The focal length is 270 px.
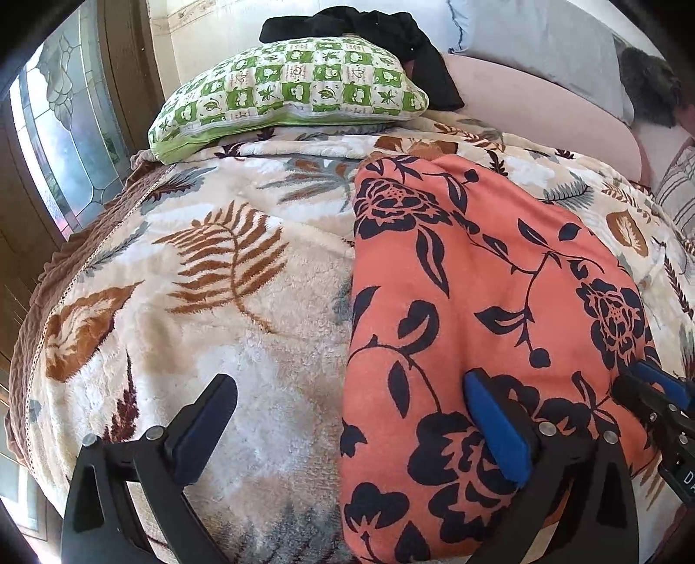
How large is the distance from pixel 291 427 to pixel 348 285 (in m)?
0.10

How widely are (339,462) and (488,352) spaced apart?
8.4cm

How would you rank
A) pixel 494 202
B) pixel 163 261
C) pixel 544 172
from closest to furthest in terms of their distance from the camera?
pixel 494 202 < pixel 163 261 < pixel 544 172

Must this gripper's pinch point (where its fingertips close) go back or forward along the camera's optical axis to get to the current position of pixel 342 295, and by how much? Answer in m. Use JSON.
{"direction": "forward", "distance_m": 0.043}

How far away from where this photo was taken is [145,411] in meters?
0.11

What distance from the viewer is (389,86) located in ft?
1.04

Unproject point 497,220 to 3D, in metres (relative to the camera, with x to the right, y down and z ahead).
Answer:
(0.106, -0.055, 0.161)

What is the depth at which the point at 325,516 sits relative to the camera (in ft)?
0.29

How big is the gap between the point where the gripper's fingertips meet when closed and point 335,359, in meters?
0.01

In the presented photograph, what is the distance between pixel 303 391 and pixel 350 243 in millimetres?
115

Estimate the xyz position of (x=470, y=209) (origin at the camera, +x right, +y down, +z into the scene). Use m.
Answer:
(0.087, -0.063, 0.166)

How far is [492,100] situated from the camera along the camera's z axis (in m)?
0.38

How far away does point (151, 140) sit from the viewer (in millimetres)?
316

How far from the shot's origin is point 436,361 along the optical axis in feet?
0.30

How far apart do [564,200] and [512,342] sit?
346 mm

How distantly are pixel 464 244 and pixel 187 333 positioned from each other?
0.567ft

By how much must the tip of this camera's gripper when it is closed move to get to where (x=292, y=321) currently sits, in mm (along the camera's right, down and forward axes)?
(-33, -21, 28)

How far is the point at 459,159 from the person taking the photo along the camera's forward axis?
176mm

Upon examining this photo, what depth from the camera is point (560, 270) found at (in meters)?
0.12

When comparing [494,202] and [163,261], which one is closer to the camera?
[494,202]

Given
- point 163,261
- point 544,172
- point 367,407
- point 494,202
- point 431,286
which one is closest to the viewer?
point 367,407

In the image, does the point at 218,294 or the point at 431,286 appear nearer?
the point at 431,286

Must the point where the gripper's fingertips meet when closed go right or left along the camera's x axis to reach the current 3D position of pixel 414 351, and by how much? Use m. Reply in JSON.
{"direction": "right", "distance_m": 0.024}

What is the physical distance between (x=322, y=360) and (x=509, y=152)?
49.3 cm

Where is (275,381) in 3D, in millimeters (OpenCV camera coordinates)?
(-37, 44, 132)

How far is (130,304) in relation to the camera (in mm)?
167

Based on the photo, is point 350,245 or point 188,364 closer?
point 188,364
